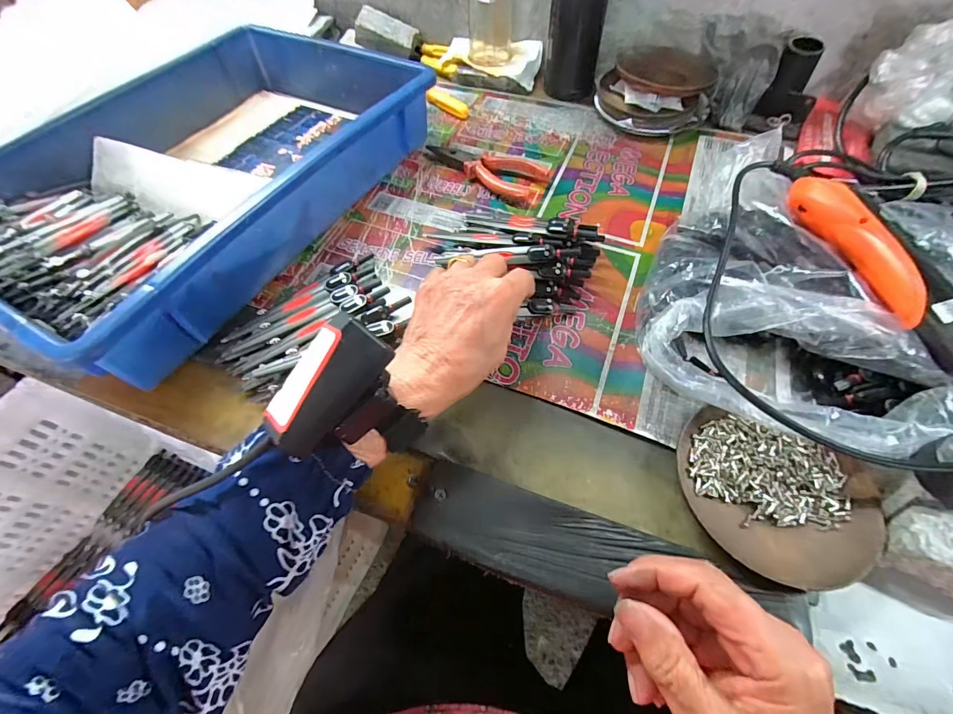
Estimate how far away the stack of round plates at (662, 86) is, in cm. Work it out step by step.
Edges: (596, 82), (715, 82)
Real span across the line of sight ≈ 14.2 cm
Apparent span = 715 − 596 = 119 px
Focal length ≈ 410 px
Distance = focal length × real span / apparent span = 410 × 14.2 / 119 = 48.9 cm
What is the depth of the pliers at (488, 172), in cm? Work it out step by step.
Edges: (425, 149), (550, 182)
Real span across the line of sight ≈ 14.3 cm
Apparent span = √((550 − 425)² + (182 − 149)²) = 129 px
Distance = focal length × real span / apparent span = 410 × 14.3 / 129 = 45.4 cm
